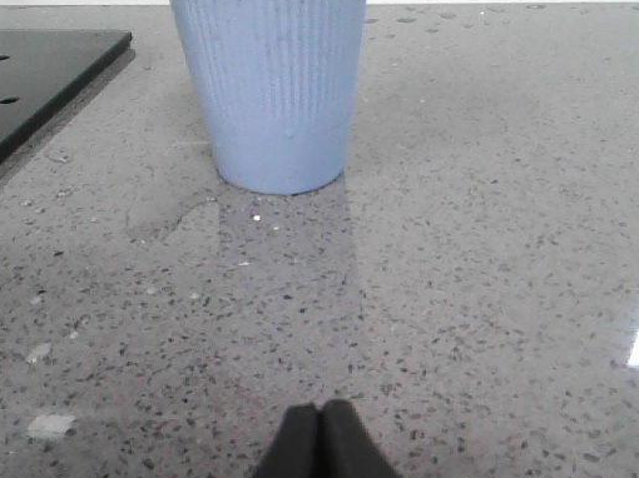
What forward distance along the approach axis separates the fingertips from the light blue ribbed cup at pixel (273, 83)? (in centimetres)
Approx. 13.2 centimetres
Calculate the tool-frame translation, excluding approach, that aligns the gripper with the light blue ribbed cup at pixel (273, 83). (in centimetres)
1.6 centimetres to the left, then 6.1 centimetres up
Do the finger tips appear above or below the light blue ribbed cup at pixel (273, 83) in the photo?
Below
